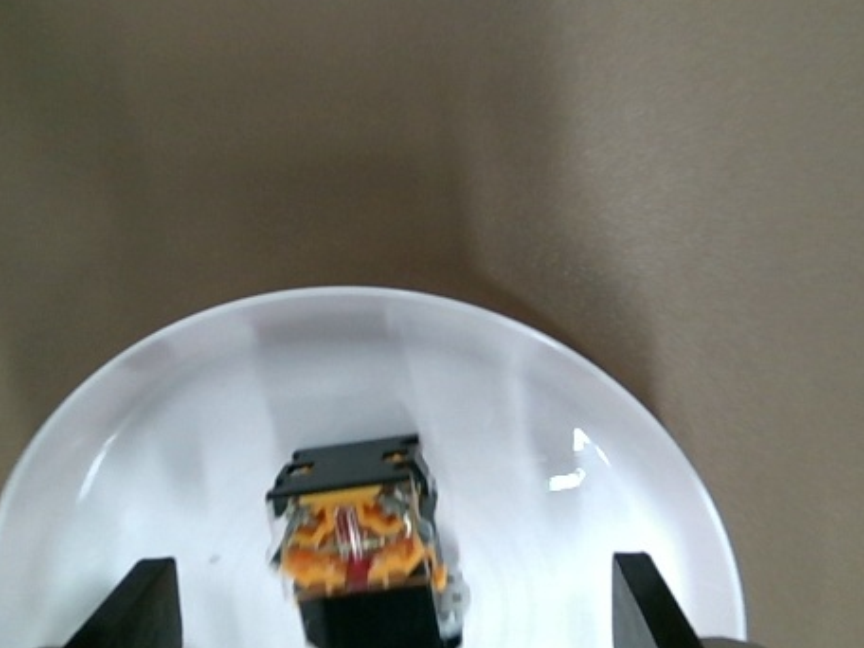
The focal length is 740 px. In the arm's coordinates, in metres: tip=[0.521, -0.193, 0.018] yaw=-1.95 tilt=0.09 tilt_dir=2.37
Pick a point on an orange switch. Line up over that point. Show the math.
Orange switch: at (359, 540)
Going straight down, the gripper lands at: (395, 567)
Offset right in the image ≈ -0.007 m
Offset up in the image ≈ 0.010 m
Image right, in the arm's axes = (cos(yaw), sin(yaw)) = (cos(-1.95), sin(-1.95)) = (-0.370, -0.929)
Image up, in the arm's axes = (-sin(yaw), cos(yaw)) = (0.929, -0.370)
Move = offset right × image right + offset up × image up = -0.007 × (-0.370, -0.929) + 0.010 × (0.929, -0.370) = (0.012, 0.003) m
Target = tip + move = (0.521, -0.193) + (0.012, 0.003) = (0.533, -0.190) m
Distance to move = √(0.012² + 0.003²) = 0.012 m
Lined up already (within 0.02 m)? 0.012 < 0.02, so yes
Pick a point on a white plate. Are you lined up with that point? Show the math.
White plate: at (177, 412)
Going straight down, the gripper lands at: (395, 567)
Offset right in the image ≈ -0.055 m
Offset up in the image ≈ 0.030 m
Image right, in the arm's axes = (cos(yaw), sin(yaw)) = (cos(-1.95), sin(-1.95)) = (-0.370, -0.929)
Image up, in the arm's axes = (-sin(yaw), cos(yaw)) = (0.929, -0.370)
Move = offset right × image right + offset up × image up = -0.055 × (-0.370, -0.929) + 0.030 × (0.929, -0.370) = (0.048, 0.040) m
Target = tip + move = (0.521, -0.193) + (0.048, 0.040) = (0.569, -0.153) m
Distance to move = √(0.048² + 0.040²) = 0.062 m
Lined up (within 0.02 m)? 0.062 ≥ 0.02, so no
